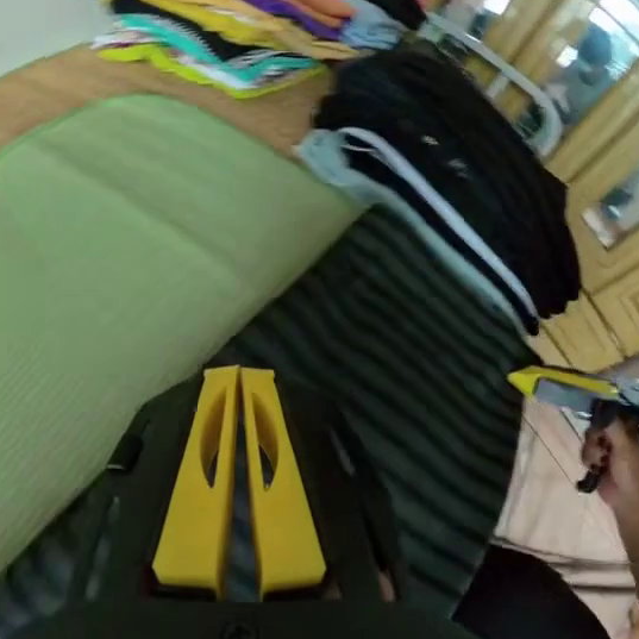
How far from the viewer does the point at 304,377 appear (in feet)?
0.821

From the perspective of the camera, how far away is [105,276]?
0.828 feet

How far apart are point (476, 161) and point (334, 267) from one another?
21.2 cm

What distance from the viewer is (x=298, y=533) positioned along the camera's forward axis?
0.063m

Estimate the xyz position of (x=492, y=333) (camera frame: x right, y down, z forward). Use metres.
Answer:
(0.201, 0.009, 0.371)

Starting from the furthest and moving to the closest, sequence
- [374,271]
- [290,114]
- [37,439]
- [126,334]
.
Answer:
[290,114], [374,271], [126,334], [37,439]

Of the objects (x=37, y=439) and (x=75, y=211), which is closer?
(x=37, y=439)

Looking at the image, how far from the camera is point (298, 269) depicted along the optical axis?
1.109 feet

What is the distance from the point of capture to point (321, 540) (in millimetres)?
62

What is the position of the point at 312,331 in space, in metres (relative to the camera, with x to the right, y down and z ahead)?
(-0.006, 0.009, 0.275)

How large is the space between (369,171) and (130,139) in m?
0.301

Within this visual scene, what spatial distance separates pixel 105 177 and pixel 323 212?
25.2 centimetres

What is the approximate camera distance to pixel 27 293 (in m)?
0.216

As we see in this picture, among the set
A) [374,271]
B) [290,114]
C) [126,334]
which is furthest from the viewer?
[290,114]

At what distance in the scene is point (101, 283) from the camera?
0.814ft

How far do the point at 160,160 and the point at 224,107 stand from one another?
18.6 cm

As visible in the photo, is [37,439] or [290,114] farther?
[290,114]

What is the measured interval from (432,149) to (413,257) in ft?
0.420

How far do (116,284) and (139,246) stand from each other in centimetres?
4.8

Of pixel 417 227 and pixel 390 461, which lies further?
pixel 417 227

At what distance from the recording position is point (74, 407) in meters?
0.192

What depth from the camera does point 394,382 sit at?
281mm

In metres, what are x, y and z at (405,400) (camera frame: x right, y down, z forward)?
(0.074, 0.065, 0.276)
